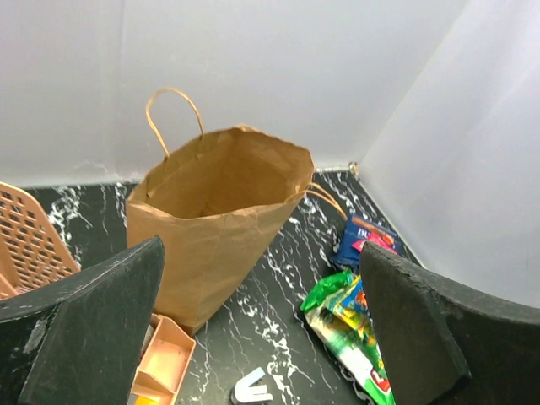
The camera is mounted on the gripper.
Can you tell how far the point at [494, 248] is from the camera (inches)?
Close to 30.7 in.

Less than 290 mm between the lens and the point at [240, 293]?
No.

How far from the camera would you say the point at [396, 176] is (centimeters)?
That's 102.7 cm.

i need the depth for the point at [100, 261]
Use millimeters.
Roughly 633 mm.

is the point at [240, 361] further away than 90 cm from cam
No.

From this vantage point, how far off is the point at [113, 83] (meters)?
Looks like 0.639 m.

